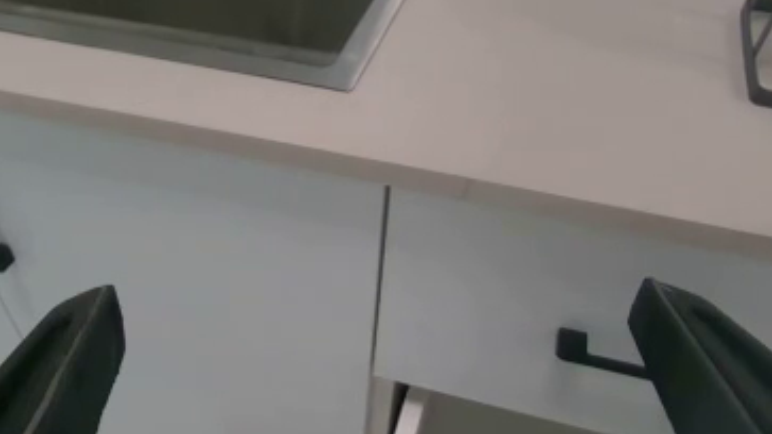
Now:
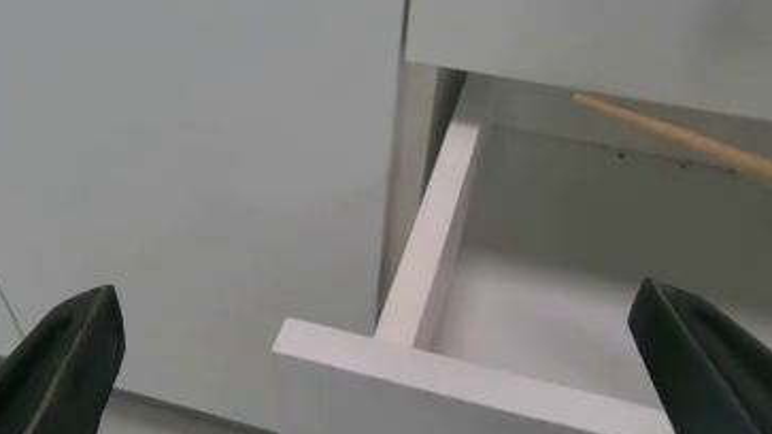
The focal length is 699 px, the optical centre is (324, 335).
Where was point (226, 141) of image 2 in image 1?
[256, 400]
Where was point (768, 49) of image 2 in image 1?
[587, 407]
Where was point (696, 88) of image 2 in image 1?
[549, 417]
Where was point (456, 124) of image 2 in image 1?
[408, 403]
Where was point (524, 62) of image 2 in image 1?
[447, 393]
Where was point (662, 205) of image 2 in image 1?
hidden
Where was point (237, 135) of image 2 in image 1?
[263, 399]
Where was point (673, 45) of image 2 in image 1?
[533, 399]
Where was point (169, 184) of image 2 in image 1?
[213, 414]
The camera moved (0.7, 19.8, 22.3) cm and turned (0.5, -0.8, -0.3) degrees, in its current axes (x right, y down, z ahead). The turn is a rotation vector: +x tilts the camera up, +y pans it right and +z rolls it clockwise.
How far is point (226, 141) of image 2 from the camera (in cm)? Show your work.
In image 1: (256, 400)
Lens distortion: small
Corrected for the turn = (256, 400) rotated by (-0.5, 0.8, 0.3) degrees = (265, 406)
Disparity in y = 406 - 141 = 265 px
Pixels from centre = 406 - 335 = 71 px
Depth = (focal length · move down - pixels from centre · move ahead) / disparity = (699 · 19.8 - 71 · 22.3) / 265 = (13840.2 - 1583.3) / 265 = 12256.9 / 265 = 46.3 cm
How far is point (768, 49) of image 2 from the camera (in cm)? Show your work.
In image 1: (587, 407)
Lens distortion: small
Corrected for the turn = (587, 407) rotated by (-0.5, 0.8, 0.3) degrees = (598, 415)
Disparity in y = 415 - 49 = 366 px
Pixels from centre = 415 - 335 = 80 px
Depth = (focal length · move down - pixels from centre · move ahead) / disparity = (699 · 19.8 - 80 · 22.3) / 366 = (13840.2 - 1784) / 366 = 12056.2 / 366 = 32.9 cm
